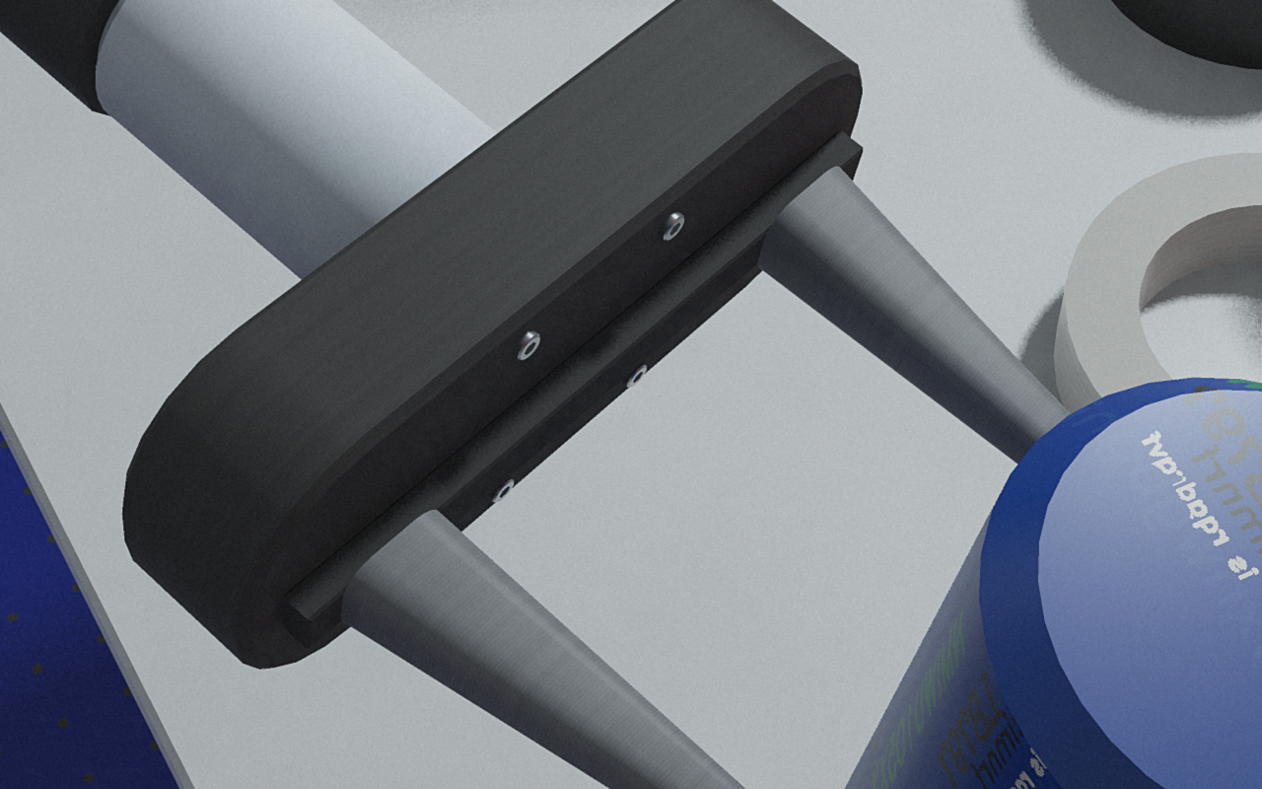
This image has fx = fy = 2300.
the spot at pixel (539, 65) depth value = 68.5 cm
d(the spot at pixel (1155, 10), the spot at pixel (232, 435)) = 42.4 cm
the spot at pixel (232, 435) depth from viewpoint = 33.1 cm
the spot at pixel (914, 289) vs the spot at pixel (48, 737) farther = the spot at pixel (48, 737)
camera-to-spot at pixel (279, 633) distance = 35.1 cm
